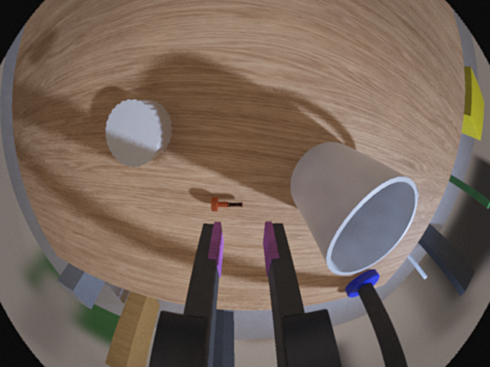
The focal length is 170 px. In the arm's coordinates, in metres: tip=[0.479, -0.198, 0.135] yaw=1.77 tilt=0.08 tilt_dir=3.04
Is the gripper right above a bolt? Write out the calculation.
Bolt: pixel (223, 204)
Going straight down, the gripper lands at: (241, 194)
Offset right in the image ≈ -0.019 m
Offset up in the image ≈ -0.006 m
Image right, in the arm's axes = (cos(yaw), sin(yaw)) = (cos(1.77), sin(1.77)) = (-0.198, 0.980)
Image up, in the arm's axes = (-sin(yaw), cos(yaw)) = (-0.980, -0.198)
Move = offset right * image right + offset up * image up = -0.019 * (-0.198, 0.980) + (-0.006) * (-0.980, -0.198) = (0.010, -0.017) m
Target = tip + move = (0.479, -0.198) + (0.010, -0.017) = (0.489, -0.215) m
Length of the move = sqrt(0.010^2 + (-0.017)^2) = 0.01972 m
Lined up (within 0.02 m)? 0.01972 < 0.02, so yes
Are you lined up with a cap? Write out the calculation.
Cap: pixel (138, 131)
Going straight down, the gripper lands at: (241, 194)
Offset right in the image ≈ -0.082 m
Offset up in the image ≈ 0.072 m
Image right, in the arm's axes = (cos(yaw), sin(yaw)) = (cos(1.77), sin(1.77)) = (-0.198, 0.980)
Image up, in the arm's axes = (-sin(yaw), cos(yaw)) = (-0.980, -0.198)
Move = offset right * image right + offset up * image up = -0.082 * (-0.198, 0.980) + 0.072 * (-0.980, -0.198) = (-0.054, -0.095) m
Target = tip + move = (0.479, -0.198) + (-0.054, -0.095) = (0.425, -0.293) m
Length of the move = sqrt((-0.054)^2 + (-0.095)^2) = 0.109 m
Lined up (within 0.02 m)? 0.109 >= 0.02, so no
